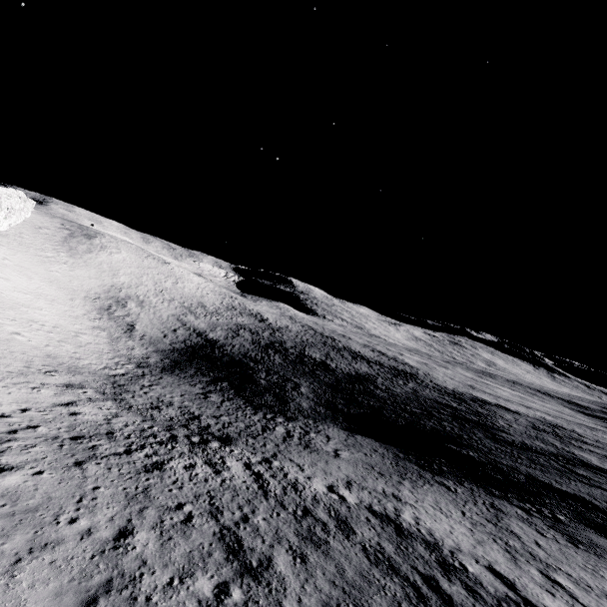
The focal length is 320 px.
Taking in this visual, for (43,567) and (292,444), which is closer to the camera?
(43,567)

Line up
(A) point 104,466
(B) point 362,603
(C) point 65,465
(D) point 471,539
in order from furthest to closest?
(D) point 471,539 → (A) point 104,466 → (C) point 65,465 → (B) point 362,603

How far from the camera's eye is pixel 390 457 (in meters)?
28.1

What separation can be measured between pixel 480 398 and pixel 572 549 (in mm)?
53936

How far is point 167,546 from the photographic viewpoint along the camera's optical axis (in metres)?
9.80

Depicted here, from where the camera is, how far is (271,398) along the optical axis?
136 ft

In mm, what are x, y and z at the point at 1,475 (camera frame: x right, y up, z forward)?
(-10490, -6000, 10965)

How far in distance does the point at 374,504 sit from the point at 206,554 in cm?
1085

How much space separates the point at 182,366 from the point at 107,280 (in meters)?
35.0

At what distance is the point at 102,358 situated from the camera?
41.3 meters

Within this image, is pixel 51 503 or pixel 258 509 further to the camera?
pixel 258 509

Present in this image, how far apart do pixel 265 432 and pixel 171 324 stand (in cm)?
4452

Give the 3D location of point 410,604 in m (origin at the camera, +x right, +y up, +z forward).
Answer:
(3.38, -9.52, 10.09)

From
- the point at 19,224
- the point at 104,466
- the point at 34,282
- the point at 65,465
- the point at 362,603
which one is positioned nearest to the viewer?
the point at 362,603

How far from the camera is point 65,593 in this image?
7.19 meters

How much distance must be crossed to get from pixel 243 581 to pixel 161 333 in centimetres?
5691

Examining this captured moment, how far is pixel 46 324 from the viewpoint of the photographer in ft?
136

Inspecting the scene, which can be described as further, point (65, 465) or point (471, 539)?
point (471, 539)

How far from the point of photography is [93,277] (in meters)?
66.7

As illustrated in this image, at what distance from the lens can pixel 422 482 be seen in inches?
908

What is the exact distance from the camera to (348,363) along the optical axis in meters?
71.8

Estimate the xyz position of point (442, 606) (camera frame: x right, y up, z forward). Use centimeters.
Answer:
(451, -985, 1039)

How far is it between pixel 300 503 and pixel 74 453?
10.8m
